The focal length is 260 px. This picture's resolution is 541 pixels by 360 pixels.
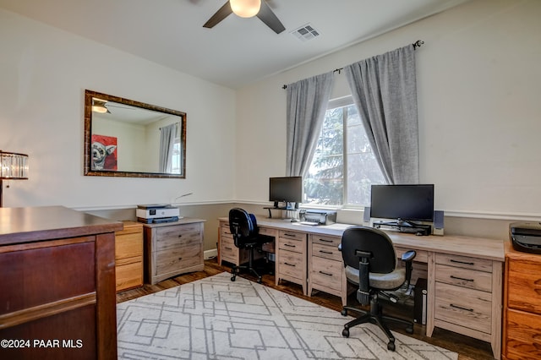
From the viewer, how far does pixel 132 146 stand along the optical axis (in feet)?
12.1

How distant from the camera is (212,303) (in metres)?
2.83

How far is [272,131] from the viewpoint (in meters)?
4.37

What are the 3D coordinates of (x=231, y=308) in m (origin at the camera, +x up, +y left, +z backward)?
(-1.34, 0.41, -2.74)

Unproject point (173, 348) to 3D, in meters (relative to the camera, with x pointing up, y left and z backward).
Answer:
(-1.34, 0.77, -2.07)

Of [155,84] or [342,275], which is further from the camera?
[155,84]

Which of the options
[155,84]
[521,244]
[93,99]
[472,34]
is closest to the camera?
[521,244]

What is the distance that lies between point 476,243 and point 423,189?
639 millimetres

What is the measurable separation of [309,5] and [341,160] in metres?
1.86

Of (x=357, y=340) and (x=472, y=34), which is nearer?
(x=357, y=340)

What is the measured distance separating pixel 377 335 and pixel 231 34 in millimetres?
3537

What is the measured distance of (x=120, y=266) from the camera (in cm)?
313

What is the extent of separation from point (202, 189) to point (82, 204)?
1741 mm

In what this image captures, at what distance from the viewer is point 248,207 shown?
15.5 feet

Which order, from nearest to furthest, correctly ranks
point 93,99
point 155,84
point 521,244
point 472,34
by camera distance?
1. point 521,244
2. point 472,34
3. point 93,99
4. point 155,84

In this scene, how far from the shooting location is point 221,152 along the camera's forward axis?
15.8 ft

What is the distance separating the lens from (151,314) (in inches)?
102

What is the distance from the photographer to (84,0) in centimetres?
258

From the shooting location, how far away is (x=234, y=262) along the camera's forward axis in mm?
3879

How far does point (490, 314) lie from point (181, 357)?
7.73 ft

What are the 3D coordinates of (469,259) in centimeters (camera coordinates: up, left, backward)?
(-62, -157, -205)

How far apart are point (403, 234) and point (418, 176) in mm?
663

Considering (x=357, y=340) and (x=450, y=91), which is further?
(x=450, y=91)
